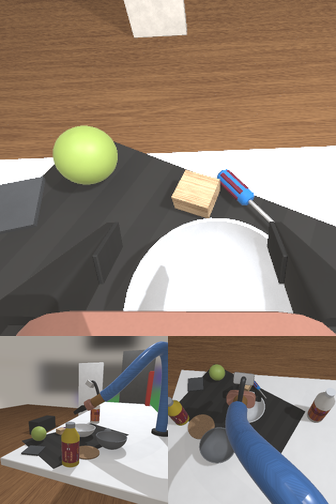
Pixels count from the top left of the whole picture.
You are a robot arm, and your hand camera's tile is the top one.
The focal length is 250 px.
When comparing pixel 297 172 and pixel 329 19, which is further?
pixel 329 19

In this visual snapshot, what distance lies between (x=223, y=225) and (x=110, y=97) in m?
1.492

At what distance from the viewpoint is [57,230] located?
29.0 cm

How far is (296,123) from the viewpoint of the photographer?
121.1cm

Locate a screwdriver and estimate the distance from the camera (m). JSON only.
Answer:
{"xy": [239, 191], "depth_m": 0.256}

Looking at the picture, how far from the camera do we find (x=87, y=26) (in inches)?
87.98

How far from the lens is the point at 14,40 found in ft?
7.330

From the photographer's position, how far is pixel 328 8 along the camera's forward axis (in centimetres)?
189.9

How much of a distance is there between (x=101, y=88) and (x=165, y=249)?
1.597 m

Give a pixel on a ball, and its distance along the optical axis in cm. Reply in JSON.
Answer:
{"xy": [84, 154], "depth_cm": 27.2}

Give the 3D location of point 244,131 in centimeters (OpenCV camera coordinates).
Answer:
(39.7, -18.3, 123.6)

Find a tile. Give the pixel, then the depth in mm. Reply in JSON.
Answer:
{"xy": [8, 207], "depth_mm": 313}

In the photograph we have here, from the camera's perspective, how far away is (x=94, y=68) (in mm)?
1808

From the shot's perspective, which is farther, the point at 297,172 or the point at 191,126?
the point at 191,126

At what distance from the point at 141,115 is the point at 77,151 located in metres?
1.204

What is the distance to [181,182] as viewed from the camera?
269mm

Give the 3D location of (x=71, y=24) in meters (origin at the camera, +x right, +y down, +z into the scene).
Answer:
(-0.785, -1.201, 2.297)

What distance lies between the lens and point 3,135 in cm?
151.3

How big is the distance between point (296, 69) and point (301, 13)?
0.812 metres

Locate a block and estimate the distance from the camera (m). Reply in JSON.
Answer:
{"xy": [196, 194], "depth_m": 0.257}
